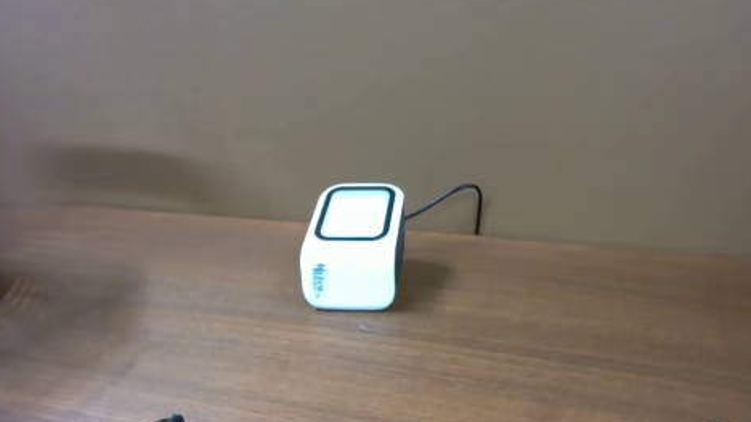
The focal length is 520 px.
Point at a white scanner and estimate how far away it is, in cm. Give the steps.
Location: (352, 251)
Opposite edges: (302, 247), (401, 247)
Size in the image = 401 - 302 = 99 px
Real size ≈ 9.3 cm
Depth = focal length × real size / size in the image = 520 × 9.3 / 99 = 48.8 cm
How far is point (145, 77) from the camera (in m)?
0.676
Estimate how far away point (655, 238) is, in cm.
60.2
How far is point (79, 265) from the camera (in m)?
0.605
